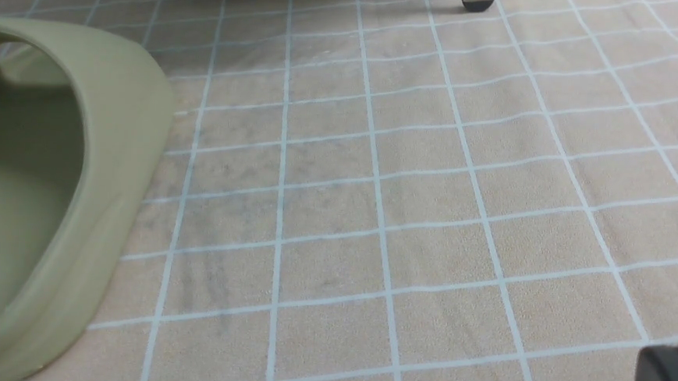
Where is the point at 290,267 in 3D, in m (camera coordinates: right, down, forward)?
(-0.022, 0.035, 0.321)

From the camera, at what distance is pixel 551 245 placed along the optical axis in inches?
12.33

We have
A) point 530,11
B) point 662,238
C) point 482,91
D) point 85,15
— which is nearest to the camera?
point 662,238

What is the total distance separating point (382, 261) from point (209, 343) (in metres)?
0.083

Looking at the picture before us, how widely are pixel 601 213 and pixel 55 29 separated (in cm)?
27.7

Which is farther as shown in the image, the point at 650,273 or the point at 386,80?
the point at 386,80

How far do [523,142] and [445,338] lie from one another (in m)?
0.137

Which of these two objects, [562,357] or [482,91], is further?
[482,91]

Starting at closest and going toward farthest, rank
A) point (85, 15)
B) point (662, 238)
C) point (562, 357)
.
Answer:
point (562, 357) → point (662, 238) → point (85, 15)

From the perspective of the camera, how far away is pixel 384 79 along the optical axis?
43.3cm

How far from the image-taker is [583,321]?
279 mm

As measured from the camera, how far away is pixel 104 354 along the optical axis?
296mm

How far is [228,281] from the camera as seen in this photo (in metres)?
0.319

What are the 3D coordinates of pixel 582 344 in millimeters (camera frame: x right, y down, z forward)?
(96, 61, 270)

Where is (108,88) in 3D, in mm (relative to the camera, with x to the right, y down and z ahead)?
(-112, -50, 359)

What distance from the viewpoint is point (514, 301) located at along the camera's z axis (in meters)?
0.291

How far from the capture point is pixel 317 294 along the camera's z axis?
30.7 cm

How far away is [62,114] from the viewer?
40.6 centimetres

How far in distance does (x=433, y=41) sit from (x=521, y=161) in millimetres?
135

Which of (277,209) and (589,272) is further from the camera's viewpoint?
(277,209)

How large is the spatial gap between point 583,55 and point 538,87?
45mm

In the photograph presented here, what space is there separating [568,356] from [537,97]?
0.181m

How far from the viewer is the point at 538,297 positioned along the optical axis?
11.47 inches
